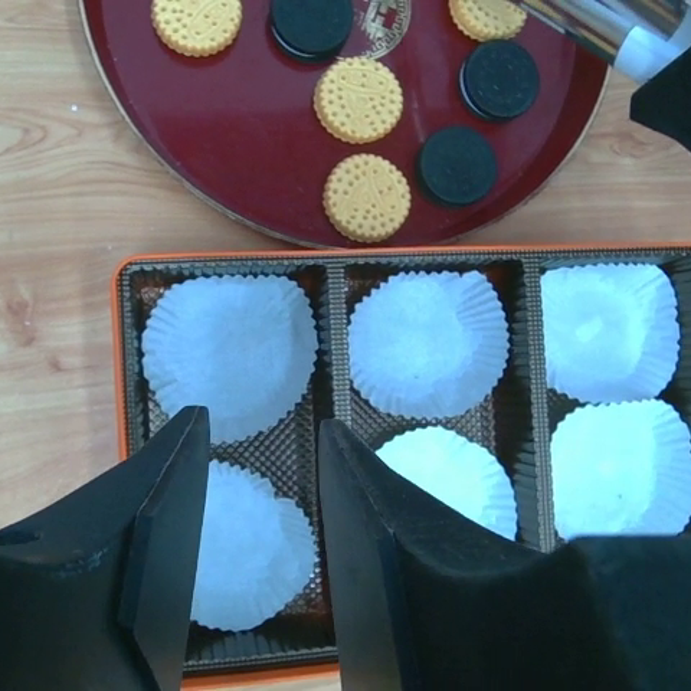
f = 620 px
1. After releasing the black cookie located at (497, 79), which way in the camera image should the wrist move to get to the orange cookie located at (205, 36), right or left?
Left
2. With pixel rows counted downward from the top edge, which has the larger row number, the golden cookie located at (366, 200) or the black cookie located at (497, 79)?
The golden cookie
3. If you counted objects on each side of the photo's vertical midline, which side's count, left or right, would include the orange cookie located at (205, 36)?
Left
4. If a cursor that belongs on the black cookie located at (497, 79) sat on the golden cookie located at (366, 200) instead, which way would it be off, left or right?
Left
